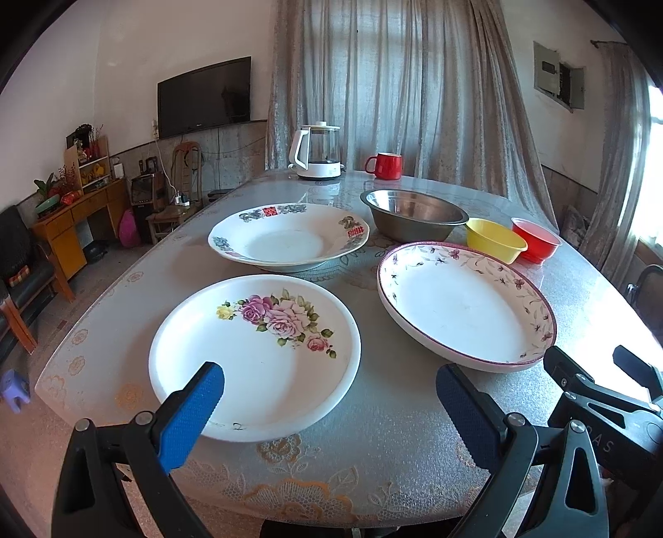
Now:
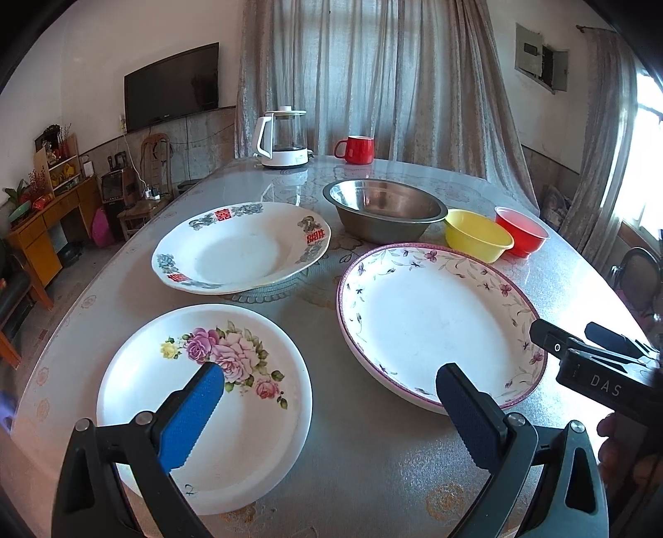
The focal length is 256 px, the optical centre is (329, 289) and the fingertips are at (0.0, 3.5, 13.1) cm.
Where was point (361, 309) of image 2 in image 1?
[396, 290]
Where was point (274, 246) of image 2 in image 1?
[317, 239]
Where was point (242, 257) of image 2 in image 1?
[288, 247]
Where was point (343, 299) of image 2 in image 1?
[381, 278]
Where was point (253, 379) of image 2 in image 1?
[305, 336]
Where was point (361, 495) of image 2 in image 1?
[399, 437]
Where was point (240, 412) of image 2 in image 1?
[291, 362]
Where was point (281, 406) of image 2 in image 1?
[330, 356]
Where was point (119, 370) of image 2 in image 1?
[173, 329]
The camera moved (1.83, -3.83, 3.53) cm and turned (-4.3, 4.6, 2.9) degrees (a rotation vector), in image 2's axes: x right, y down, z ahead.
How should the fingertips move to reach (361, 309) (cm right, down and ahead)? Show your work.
In image 1: (396, 290)
Lens distortion: small
Without the rotation = (396, 290) rotated by (4.3, -4.6, -2.9) degrees = (374, 268)
Disparity in y = 268 - 309 = -41 px
Pixels from centre = 268 - 289 = -21 px
Depth = (focal length * move down - pixels from centre * move ahead) / disparity = (256 * (-3.83) - (-21) * 3.53) / (-41) = (-980.48 - (-74.13)) / (-41) = -906.35 / (-41) = 22.1 cm
Right of the camera = (x - centre x) * depth / focal length = (361 - 329) * 22.1 / 256 = 2.8 cm
Down from the camera = (y - centre y) * depth / focal length = (309 - 289) * 22.1 / 256 = 1.7 cm
Offset = (right, down, depth) - fingertips = (2.8, 1.7, 22.1) - (0.0, 3.5, 13.1) = (2.8, -1.8, 9.0) cm
Between the fingers? no
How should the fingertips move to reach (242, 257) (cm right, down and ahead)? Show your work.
In image 1: (288, 247)
Lens distortion: small
Without the rotation = (288, 247) rotated by (4.3, -4.6, -2.9) degrees = (263, 229)
Disparity in y = 229 - 257 = -28 px
Pixels from centre = 229 - 289 = -60 px
Depth = (focal length * move down - pixels from centre * move ahead) / disparity = (256 * (-3.83) - (-60) * 3.53) / (-28) = (-980.48 - (-211.8)) / (-28) = -768.68 / (-28) = 27.5 cm
Right of the camera ~ -9.8 cm
Down from the camera ~ -3.6 cm
Offset = (right, down, depth) - fingertips = (-9.8, -3.6, 27.5) - (0.0, 3.5, 13.1) = (-9.8, -7.1, 14.4) cm
Between the fingers? no
